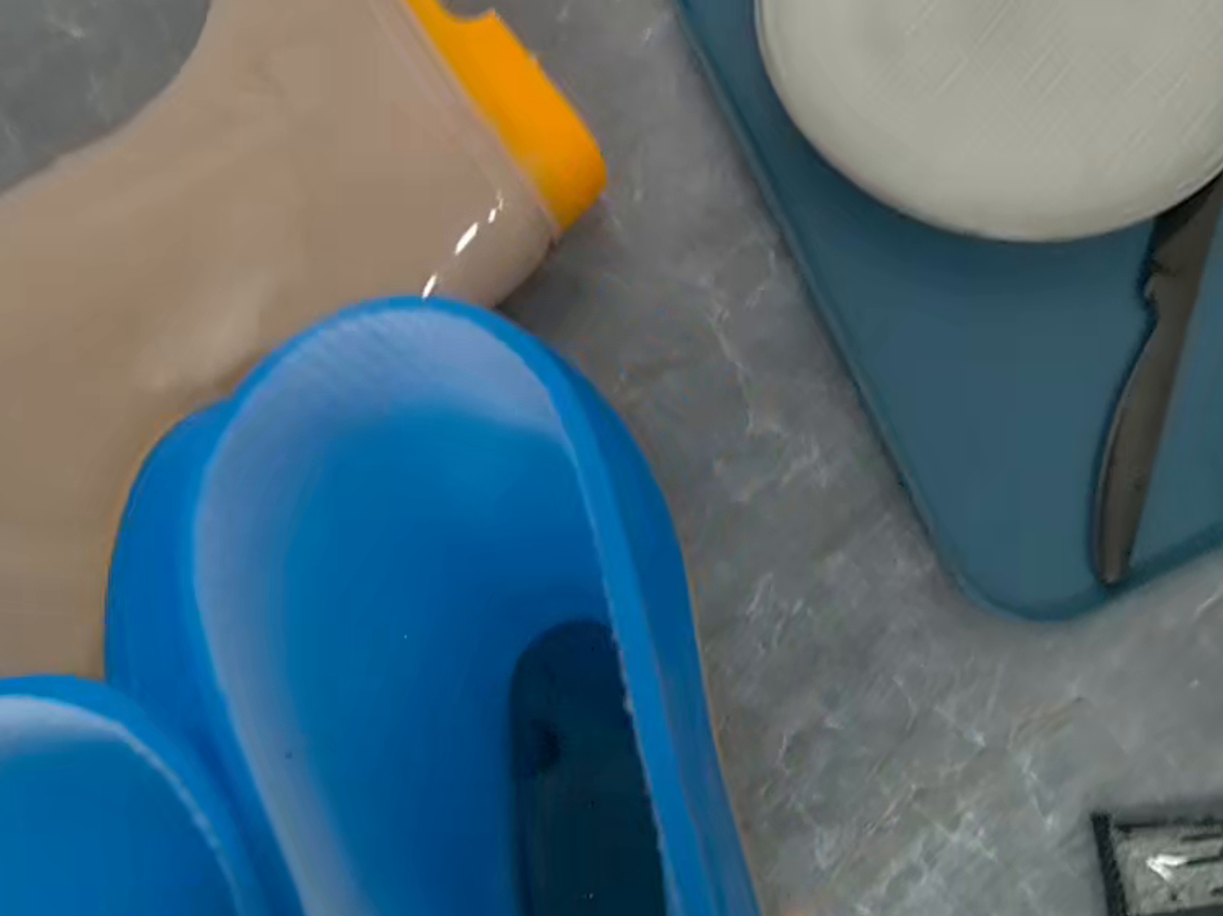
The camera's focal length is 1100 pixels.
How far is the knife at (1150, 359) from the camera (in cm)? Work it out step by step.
Real size ≈ 14.4 cm
Opposite edges: (1095, 572), (1194, 193)
Size in pixels = sqrt((1194 - 1095)^2 + (572 - 193)^2) = 392 px
Depth = focal length * real size / size in pixels = 1100 * 14.4 / 392 = 40.4 cm
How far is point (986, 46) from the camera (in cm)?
44.3
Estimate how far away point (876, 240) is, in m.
0.423
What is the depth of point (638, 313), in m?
0.425
